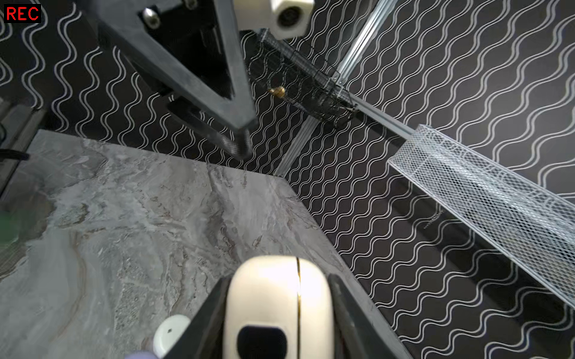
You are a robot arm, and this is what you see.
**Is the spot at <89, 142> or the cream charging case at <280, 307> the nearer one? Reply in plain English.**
It looks like the cream charging case at <280, 307> is nearer.

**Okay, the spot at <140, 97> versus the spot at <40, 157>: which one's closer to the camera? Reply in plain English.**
The spot at <40, 157> is nearer.

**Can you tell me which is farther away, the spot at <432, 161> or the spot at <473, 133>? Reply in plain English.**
I think the spot at <473, 133>.

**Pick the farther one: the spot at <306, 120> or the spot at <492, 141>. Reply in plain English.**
Probably the spot at <306, 120>.

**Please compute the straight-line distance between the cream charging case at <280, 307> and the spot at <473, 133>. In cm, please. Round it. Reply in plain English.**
Somewhere around 66 cm.

